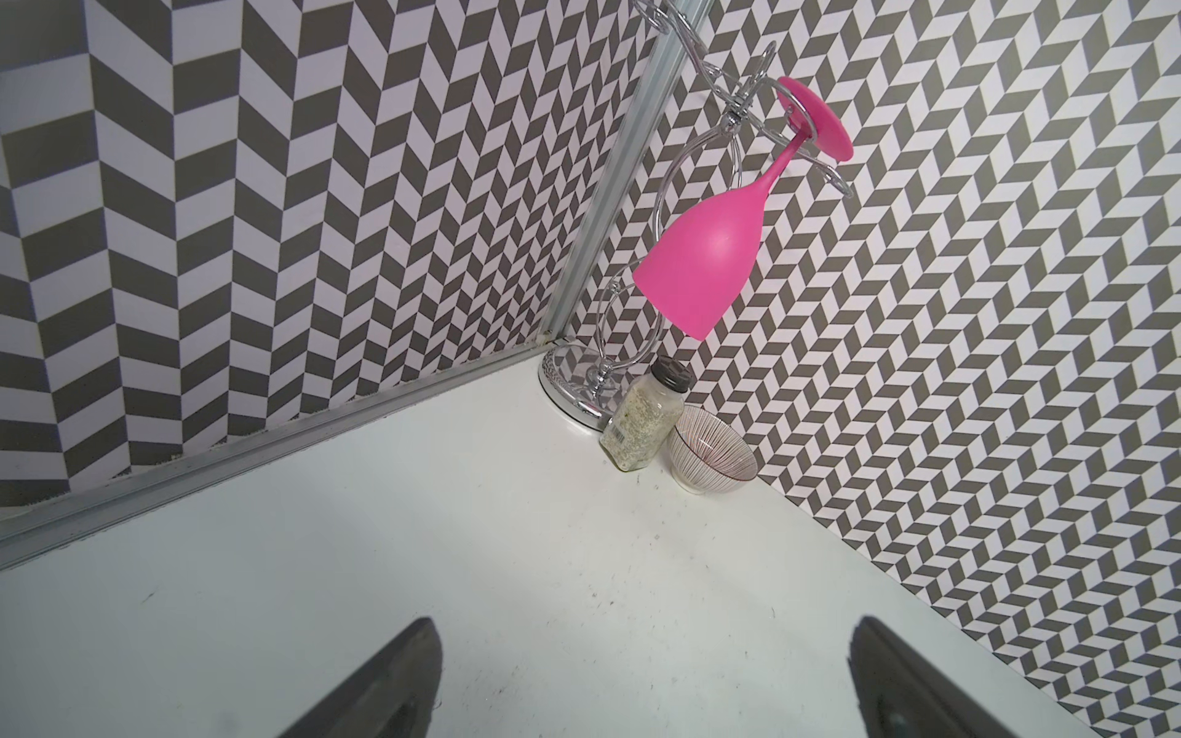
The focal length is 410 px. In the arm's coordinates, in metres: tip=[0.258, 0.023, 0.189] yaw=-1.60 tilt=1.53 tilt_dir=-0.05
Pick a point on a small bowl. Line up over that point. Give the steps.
Small bowl: pixel (707, 475)
Going straight down, the gripper lands: below the image
Gap right in the image ≈ 0.152 m
Gap up in the image ≈ 0.283 m
Image right, in the arm's axes = (cos(yaw), sin(yaw)) = (cos(-1.60), sin(-1.60)) = (-0.029, -1.000)
Image up, in the arm's axes = (-sin(yaw), cos(yaw)) = (1.000, -0.029)
Move = gap right * image right + gap up * image up = 0.152 * (-0.029, -1.000) + 0.283 * (1.000, -0.029) = (0.279, -0.160) m
Goal = tip + move = (0.258, 0.023) + (0.279, -0.160) = (0.537, -0.137) m
Length of the move = sqrt(0.279^2 + (-0.160)^2) = 0.322 m
Already lined up (within 0.02 m)? 0.322 >= 0.02, so no
